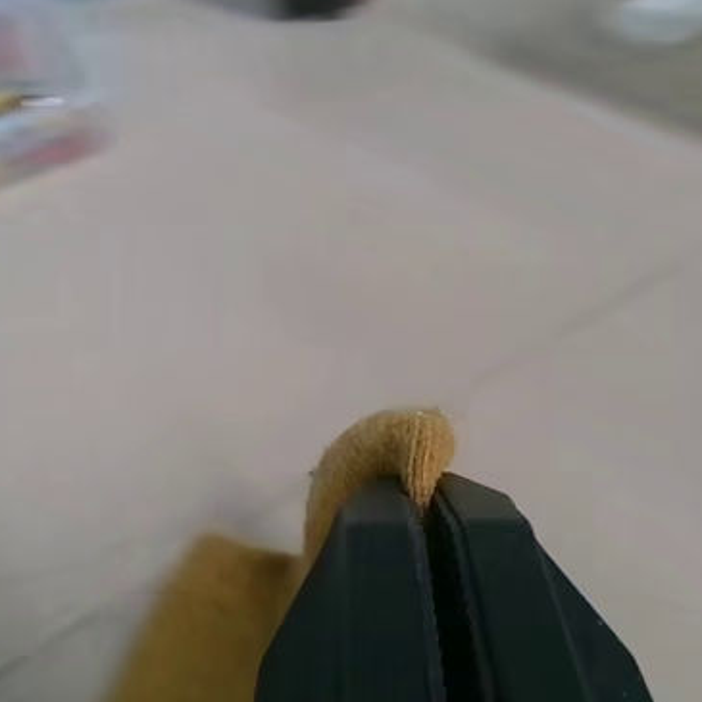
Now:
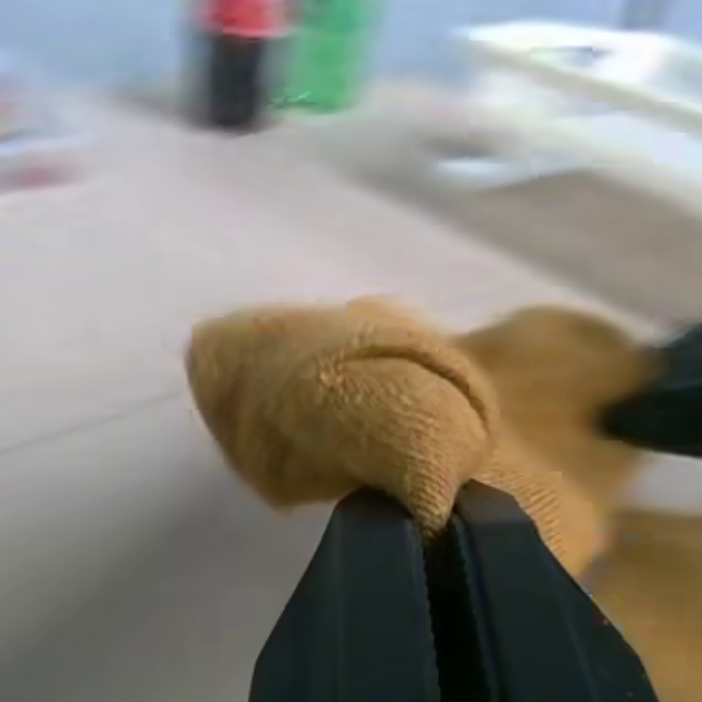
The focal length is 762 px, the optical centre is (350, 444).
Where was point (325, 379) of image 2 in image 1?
moved
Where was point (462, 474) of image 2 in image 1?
moved
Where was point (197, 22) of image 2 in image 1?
out of view
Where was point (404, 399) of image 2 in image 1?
moved
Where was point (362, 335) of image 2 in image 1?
moved
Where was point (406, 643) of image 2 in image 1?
on the gripper
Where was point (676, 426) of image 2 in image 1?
out of view
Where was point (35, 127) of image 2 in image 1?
[56, 75]
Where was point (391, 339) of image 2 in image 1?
moved
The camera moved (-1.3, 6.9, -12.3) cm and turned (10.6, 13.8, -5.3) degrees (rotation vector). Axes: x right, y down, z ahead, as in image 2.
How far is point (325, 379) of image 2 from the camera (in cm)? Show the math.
In image 1: it moved, so can't triangulate
Depth ≈ 9.1 cm
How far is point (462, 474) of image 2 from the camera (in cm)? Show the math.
In image 1: it moved, so can't triangulate
Depth ≈ 8.7 cm
